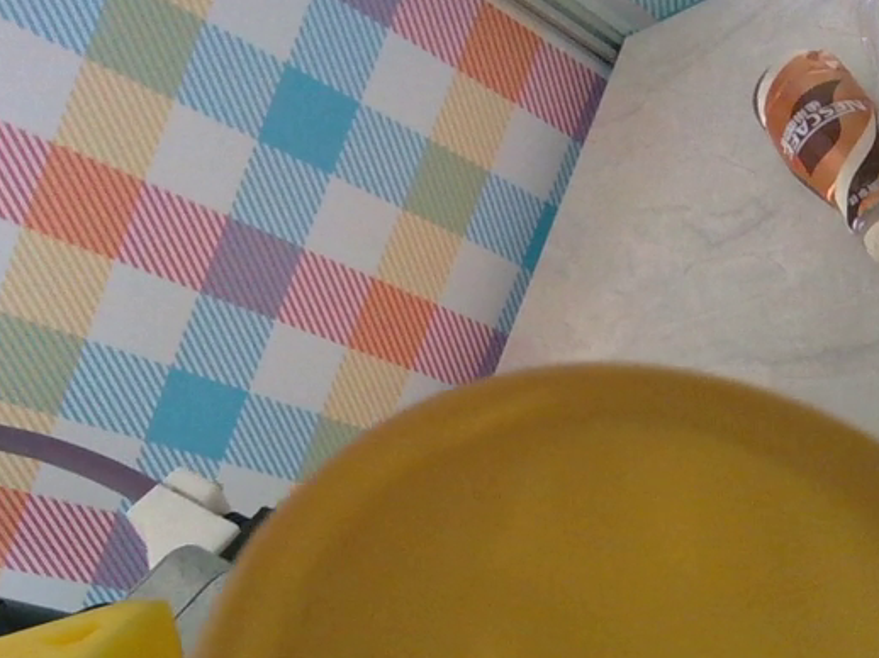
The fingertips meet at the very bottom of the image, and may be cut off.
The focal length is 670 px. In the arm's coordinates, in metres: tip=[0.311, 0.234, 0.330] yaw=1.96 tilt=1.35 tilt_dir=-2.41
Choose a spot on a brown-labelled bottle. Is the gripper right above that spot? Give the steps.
Brown-labelled bottle: at (835, 139)
Spot straight below the gripper: right of the image
Error right in the image ≈ 0.030 m (as if seen from straight overhead; perspective puts the point's pixel left of the landing spot)
Error up in the image ≈ 0.337 m
Image right, in the arm's axes = (cos(yaw), sin(yaw)) = (cos(1.96), sin(1.96)) = (-0.379, 0.925)
Image up, in the arm's axes = (-sin(yaw), cos(yaw)) = (-0.925, -0.379)
Move = error right × image right + error up × image up = 0.030 × (-0.379, 0.925) + 0.337 × (-0.925, -0.379) = (-0.323, -0.100) m
Goal = tip + move = (0.311, 0.234) + (-0.323, -0.100) = (-0.012, 0.134) m
Length of the move = √((-0.323)² + (-0.100)²) = 0.338 m
Lined up (within 0.02 m)? 0.338 ≥ 0.02, so no
